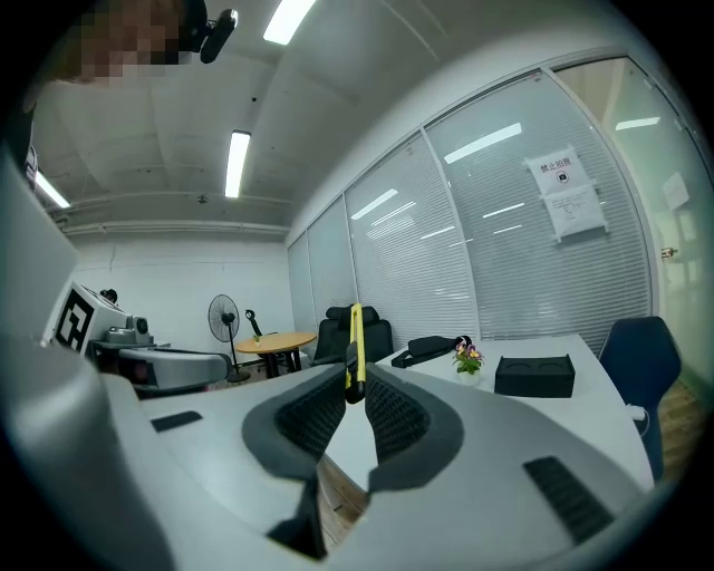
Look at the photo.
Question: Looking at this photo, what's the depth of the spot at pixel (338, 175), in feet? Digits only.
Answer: 6.3

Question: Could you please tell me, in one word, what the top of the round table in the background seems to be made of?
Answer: Wood

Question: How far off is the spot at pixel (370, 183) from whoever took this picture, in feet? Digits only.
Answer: 4.9

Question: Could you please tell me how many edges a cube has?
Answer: A cube has twelve edges.

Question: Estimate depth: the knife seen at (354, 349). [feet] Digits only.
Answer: 0.4

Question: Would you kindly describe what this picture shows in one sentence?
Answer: A wide-angle view from a gripper shows its dark jaws holding a slim yellow and black tool in an office with white desks, chairs, a standing fan and glass partitions with blinds.

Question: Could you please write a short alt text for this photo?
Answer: Fisheye view of a gripper holding a slim yellow and black object in a bright office.

